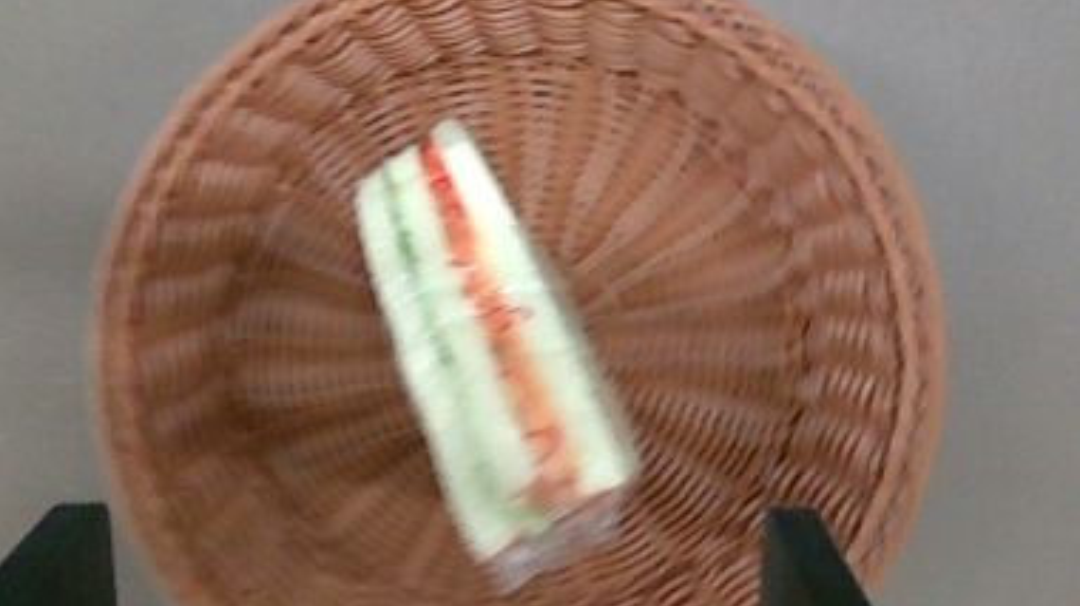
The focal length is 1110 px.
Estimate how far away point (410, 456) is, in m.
0.423
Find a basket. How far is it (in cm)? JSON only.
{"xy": [237, 325], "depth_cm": 41.7}
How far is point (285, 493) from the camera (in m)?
0.422
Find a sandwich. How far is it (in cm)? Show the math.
Position in the image: (495, 342)
Edges: (408, 391), (567, 308)
Size in the image = √((567 - 408)² + (391 - 308)²) = 179 px
Actual size ≈ 5.4 cm
Distance = focal length × actual size / size in the image = 1110 × 5.4 / 179 = 33.5 cm
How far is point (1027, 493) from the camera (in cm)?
44.0
